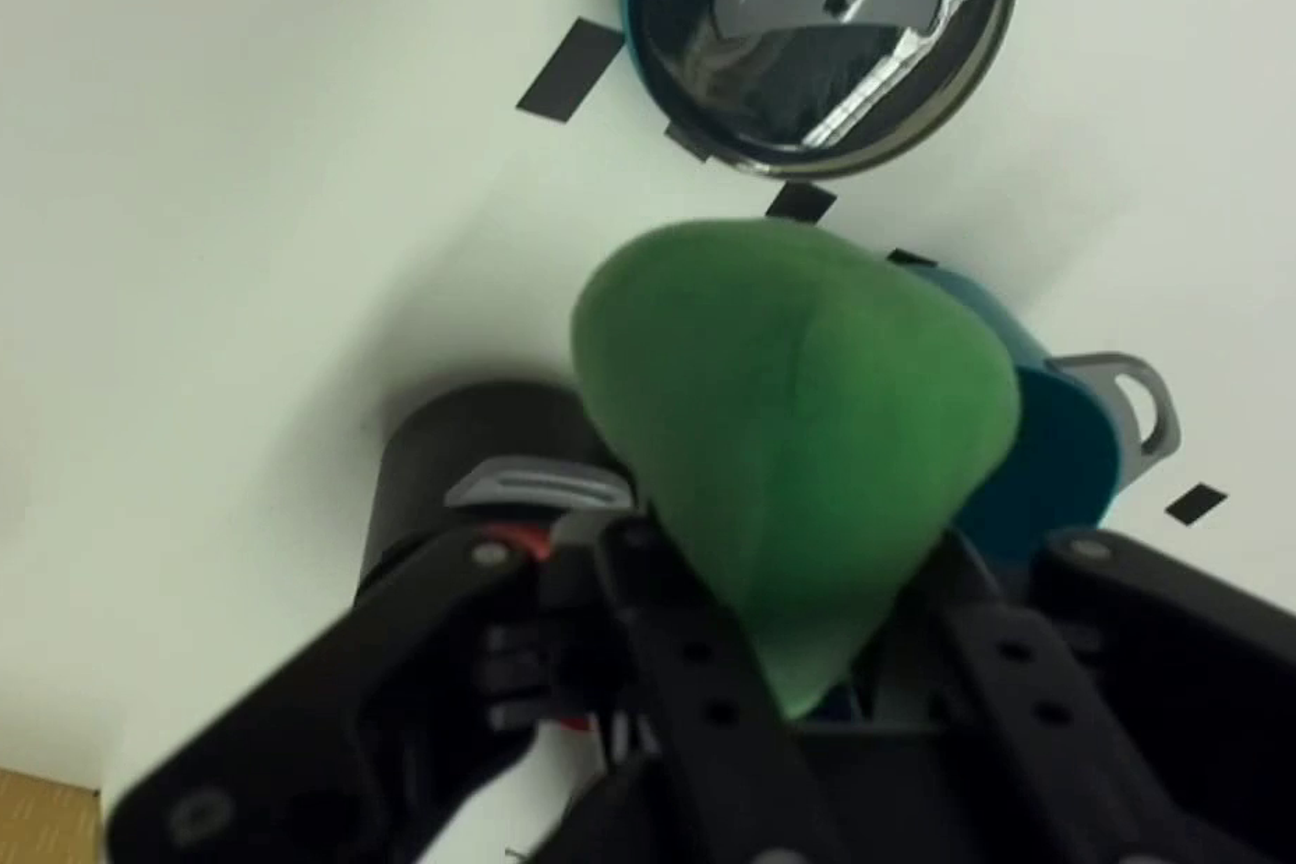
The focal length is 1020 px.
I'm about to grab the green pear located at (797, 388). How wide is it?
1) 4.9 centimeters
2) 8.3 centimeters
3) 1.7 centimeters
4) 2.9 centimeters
1
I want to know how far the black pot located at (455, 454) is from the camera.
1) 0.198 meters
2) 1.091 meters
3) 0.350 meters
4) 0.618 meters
3
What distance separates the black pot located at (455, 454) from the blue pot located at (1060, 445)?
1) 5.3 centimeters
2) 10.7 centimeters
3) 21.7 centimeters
3
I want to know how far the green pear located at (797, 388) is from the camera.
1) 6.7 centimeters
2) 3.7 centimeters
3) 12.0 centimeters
3
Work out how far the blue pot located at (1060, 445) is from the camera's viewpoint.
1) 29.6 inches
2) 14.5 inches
2
